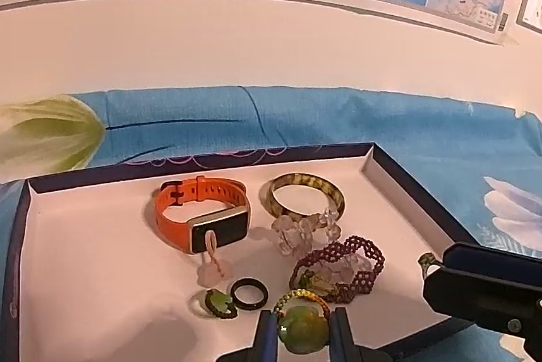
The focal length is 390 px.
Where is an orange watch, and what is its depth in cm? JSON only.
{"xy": [228, 223], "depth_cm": 24.6}
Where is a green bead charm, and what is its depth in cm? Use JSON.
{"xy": [302, 326], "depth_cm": 12.2}
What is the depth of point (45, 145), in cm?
29.8
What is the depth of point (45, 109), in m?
0.286
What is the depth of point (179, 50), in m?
0.325
